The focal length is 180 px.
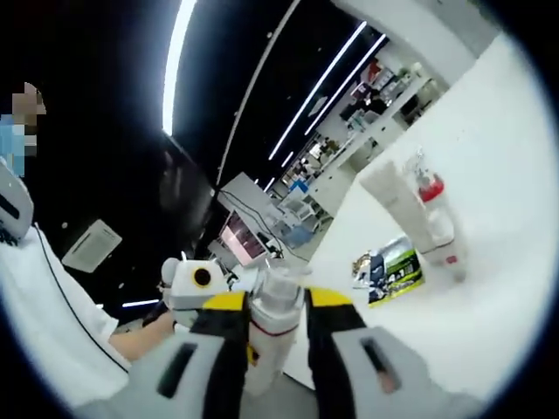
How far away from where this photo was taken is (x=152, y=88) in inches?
50.53

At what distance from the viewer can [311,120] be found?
5.221 m

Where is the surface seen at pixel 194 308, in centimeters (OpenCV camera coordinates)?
(-9.9, 11.9, 17.7)

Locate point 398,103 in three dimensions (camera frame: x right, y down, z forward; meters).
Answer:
(1.687, -1.467, 1.827)

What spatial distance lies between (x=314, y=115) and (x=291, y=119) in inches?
36.69

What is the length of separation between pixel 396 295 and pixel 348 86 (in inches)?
234.63

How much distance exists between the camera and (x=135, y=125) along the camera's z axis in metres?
1.479

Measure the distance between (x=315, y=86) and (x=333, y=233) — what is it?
474.6 centimetres

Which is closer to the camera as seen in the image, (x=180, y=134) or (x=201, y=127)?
(x=180, y=134)

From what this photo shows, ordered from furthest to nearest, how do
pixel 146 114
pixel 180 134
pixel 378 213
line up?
pixel 180 134, pixel 146 114, pixel 378 213

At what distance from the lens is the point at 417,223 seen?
0.198 metres

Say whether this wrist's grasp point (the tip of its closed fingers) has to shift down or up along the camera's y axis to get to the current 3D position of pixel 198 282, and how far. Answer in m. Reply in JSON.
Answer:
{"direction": "down", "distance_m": 0.034}

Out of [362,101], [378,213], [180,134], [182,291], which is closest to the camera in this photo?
[182,291]

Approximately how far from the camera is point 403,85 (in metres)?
2.348

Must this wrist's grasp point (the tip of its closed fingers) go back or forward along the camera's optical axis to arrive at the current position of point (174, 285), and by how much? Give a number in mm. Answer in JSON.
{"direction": "forward", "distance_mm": 53}

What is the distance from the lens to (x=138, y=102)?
1.279m

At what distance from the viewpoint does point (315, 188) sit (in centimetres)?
314.9

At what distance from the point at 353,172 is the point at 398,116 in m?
1.214

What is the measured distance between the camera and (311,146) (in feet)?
17.892

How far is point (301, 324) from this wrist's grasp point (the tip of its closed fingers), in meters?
0.364

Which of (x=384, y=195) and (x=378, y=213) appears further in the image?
(x=378, y=213)

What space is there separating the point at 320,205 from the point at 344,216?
276.6cm

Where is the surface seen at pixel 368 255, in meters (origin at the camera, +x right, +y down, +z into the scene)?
(0.227, 0.118, 0.410)

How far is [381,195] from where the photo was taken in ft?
0.711

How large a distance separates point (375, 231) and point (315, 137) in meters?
5.507

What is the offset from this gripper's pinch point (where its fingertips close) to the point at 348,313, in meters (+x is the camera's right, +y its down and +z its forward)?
(0.024, -0.003, -0.053)

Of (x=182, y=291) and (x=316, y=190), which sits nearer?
(x=182, y=291)
